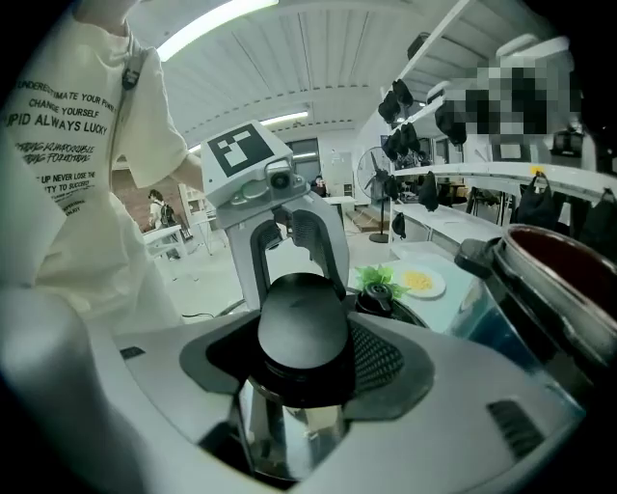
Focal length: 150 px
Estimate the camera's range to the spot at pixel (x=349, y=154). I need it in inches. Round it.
145

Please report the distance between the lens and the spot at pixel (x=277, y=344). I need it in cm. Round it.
7

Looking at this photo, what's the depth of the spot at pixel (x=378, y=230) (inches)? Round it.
102

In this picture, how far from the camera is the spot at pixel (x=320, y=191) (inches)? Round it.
143

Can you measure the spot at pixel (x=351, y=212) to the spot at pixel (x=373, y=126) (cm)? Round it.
259

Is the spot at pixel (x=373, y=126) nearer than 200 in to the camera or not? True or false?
true

